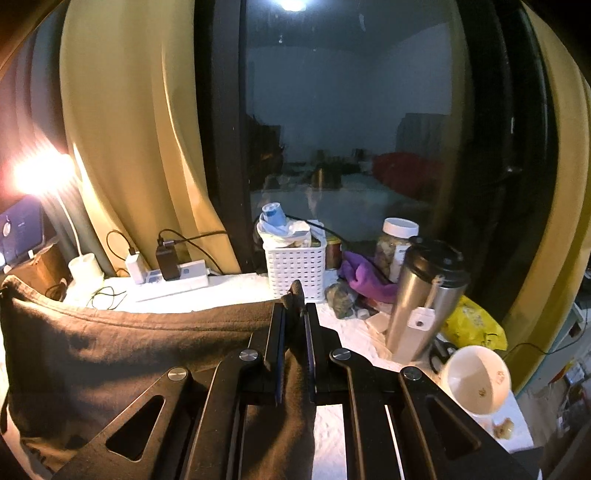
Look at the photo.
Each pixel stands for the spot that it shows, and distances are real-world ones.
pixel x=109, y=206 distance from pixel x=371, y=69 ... 63.4 cm
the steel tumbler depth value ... 20.9 cm
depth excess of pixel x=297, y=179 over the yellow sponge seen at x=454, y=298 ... not in frame
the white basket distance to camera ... 36.0 cm
